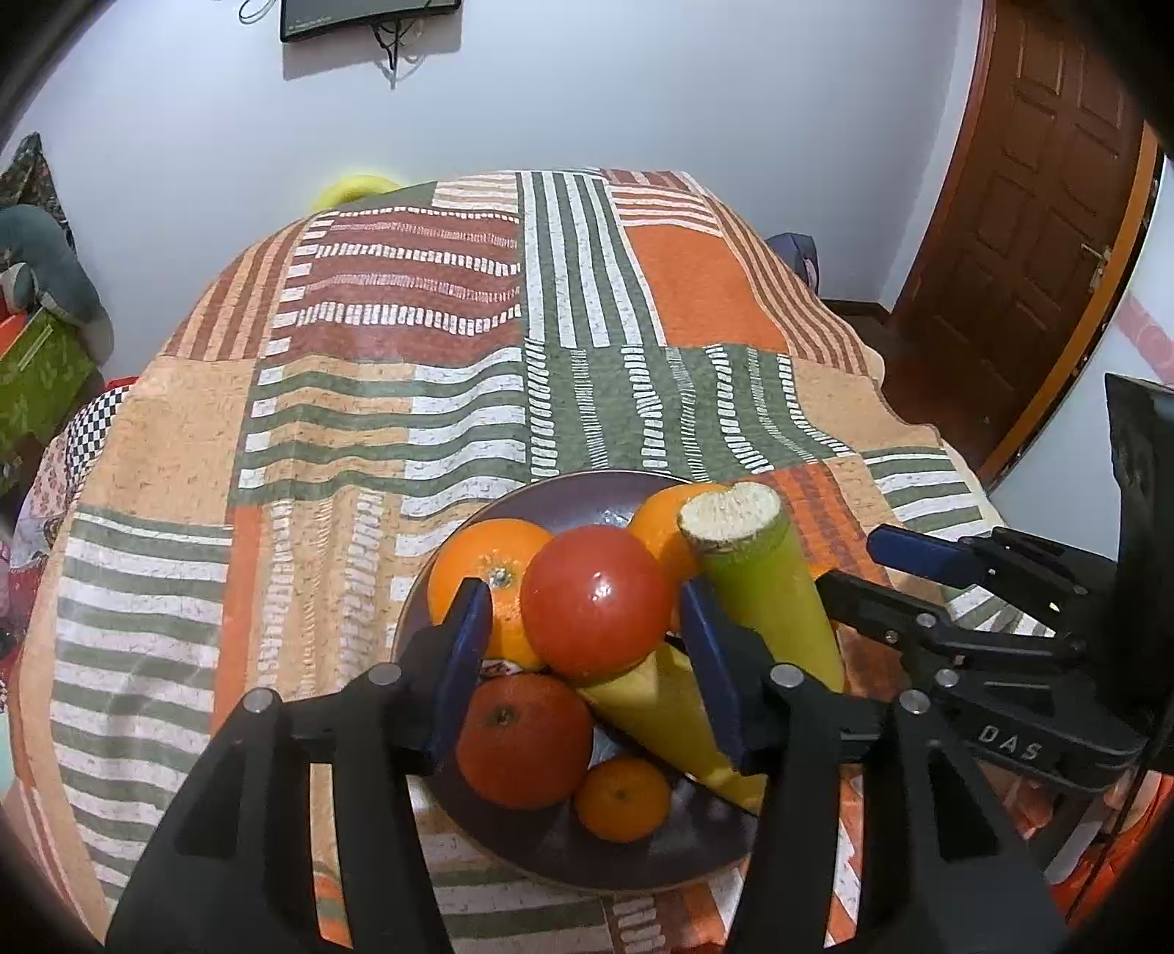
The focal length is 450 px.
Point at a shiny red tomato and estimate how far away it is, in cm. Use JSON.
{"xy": [596, 601], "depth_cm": 12.3}
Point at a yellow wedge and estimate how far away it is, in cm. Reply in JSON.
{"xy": [660, 715], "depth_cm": 13.6}
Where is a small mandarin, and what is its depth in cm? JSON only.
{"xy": [621, 798], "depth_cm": 12.3}
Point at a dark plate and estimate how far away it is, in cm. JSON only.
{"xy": [441, 800], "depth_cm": 12.6}
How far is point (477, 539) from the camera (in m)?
0.164
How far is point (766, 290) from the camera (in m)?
0.405
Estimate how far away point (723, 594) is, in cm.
12.5
